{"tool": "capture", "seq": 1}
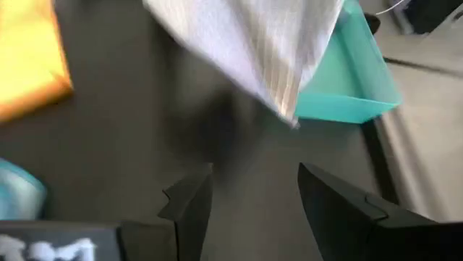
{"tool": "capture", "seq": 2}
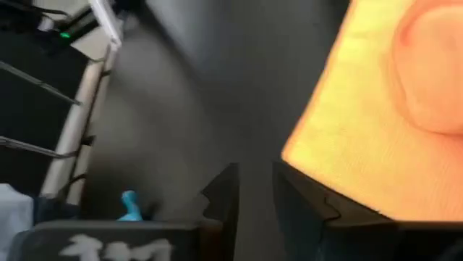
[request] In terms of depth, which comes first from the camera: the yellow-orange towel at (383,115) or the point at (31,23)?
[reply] The yellow-orange towel at (383,115)
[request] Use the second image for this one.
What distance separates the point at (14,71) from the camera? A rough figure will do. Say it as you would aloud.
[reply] One hundred eighty-four centimetres
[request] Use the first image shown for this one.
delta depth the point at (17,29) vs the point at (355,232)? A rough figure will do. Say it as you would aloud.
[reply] Twenty-five centimetres
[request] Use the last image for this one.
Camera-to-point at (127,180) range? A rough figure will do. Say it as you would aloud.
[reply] Twenty-six centimetres
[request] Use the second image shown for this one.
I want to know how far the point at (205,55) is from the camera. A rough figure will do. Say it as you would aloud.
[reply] Twenty-eight centimetres
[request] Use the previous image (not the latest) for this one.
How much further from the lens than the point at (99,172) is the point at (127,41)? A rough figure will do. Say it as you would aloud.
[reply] Ten centimetres
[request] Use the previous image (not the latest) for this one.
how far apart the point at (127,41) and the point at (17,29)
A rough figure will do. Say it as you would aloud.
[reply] Fourteen centimetres
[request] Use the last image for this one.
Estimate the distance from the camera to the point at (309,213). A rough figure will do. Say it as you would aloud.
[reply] Seven centimetres
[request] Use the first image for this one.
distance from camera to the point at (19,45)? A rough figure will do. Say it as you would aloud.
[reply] Thirty centimetres
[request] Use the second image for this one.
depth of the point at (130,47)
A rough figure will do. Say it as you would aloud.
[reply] Thirty-seven centimetres
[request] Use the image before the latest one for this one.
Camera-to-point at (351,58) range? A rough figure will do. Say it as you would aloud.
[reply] Forty-four centimetres
